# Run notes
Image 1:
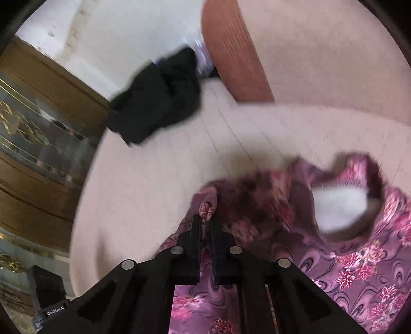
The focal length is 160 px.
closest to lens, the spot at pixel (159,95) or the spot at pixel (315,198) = The spot at pixel (315,198)
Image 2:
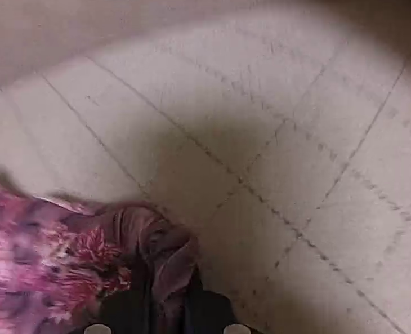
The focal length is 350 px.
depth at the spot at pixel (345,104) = 15 centimeters
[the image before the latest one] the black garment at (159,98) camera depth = 26 centimeters
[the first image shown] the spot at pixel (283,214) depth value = 13 centimeters
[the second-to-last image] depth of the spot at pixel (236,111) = 26 centimeters
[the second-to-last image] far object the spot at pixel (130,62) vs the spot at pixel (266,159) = The spot at pixel (130,62)
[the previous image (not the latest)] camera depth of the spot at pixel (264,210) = 14 centimeters
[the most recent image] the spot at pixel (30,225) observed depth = 15 centimeters
